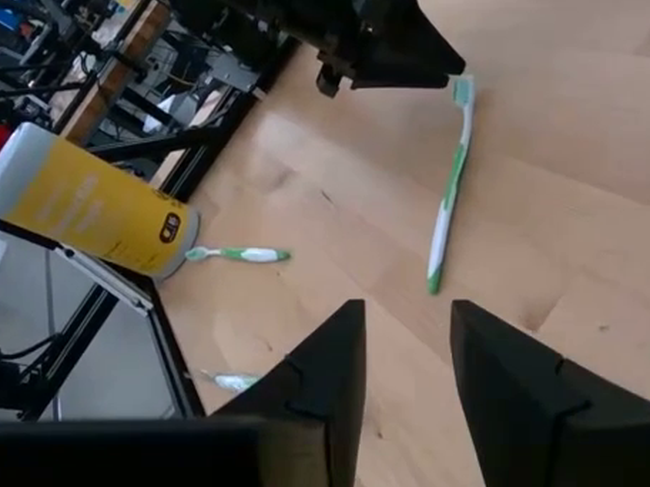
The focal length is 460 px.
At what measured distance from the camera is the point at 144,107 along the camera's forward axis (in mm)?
3162

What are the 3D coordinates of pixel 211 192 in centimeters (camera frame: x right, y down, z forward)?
(-15.3, -7.0, 65.1)

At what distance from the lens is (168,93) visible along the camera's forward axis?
349.3 centimetres

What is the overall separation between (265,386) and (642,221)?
0.829 ft

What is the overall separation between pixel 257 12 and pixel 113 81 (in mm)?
1587

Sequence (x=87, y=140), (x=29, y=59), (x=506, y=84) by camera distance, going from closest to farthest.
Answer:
1. (x=506, y=84)
2. (x=87, y=140)
3. (x=29, y=59)

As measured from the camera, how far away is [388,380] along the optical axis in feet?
1.030

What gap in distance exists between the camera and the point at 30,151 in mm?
509

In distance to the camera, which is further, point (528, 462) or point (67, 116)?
point (67, 116)

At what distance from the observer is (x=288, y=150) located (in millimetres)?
552

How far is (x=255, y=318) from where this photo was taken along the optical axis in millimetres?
454

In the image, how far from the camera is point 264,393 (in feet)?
0.212

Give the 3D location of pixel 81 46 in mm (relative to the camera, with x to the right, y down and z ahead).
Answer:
(-923, -756, 1850)

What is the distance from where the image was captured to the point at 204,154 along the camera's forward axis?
2.236 feet

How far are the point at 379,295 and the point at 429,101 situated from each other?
184 millimetres

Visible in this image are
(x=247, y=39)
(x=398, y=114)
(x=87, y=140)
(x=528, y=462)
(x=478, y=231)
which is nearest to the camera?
(x=528, y=462)

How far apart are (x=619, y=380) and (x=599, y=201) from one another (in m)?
0.105

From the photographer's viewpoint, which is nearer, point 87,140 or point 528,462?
point 528,462

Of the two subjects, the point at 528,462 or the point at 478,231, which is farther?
the point at 478,231

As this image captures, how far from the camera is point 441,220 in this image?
1.096ft

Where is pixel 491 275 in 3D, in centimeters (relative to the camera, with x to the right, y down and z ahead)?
(10.8, 2.1, 29.1)

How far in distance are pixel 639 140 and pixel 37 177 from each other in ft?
1.788
